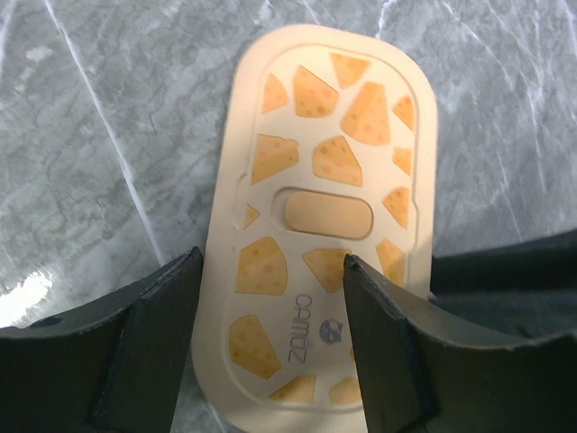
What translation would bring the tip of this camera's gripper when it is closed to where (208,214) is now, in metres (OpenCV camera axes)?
(-0.029, -0.020, 0.009)

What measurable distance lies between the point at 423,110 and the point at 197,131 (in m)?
0.111

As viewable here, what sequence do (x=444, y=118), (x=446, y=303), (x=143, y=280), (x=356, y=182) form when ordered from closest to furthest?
(x=143, y=280), (x=446, y=303), (x=356, y=182), (x=444, y=118)

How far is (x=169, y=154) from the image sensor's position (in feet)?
0.506

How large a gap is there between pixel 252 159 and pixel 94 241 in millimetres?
73

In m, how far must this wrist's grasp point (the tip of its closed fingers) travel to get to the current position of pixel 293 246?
0.011

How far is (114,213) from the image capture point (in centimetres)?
14.3

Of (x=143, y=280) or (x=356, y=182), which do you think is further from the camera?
(x=356, y=182)

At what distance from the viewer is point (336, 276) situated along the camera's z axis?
6.08 inches

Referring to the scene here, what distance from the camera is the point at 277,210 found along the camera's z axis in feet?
0.506

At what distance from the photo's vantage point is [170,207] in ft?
0.499

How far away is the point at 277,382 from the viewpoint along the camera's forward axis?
144mm

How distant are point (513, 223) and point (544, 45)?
6.29 inches

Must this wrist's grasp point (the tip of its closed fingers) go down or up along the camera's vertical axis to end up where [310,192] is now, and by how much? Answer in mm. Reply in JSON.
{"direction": "up", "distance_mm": 29}

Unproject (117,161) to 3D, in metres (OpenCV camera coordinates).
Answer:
(-0.070, -0.024, 0.145)

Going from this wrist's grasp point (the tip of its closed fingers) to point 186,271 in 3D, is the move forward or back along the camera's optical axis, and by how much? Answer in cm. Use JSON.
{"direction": "back", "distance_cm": 2.4}

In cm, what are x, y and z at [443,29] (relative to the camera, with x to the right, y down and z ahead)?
(10.6, -12.9, 23.7)

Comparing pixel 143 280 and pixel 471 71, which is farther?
pixel 471 71

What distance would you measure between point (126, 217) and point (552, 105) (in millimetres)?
327

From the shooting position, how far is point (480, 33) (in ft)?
0.833

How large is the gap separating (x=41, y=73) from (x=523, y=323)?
203 millimetres

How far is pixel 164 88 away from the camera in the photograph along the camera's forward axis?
0.512 feet

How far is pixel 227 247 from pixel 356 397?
3.34 inches

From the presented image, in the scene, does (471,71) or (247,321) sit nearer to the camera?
(247,321)

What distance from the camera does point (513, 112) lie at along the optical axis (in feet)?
0.854

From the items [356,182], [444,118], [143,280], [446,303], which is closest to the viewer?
[143,280]

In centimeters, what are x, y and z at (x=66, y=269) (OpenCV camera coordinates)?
(-8.5, 1.9, 13.4)
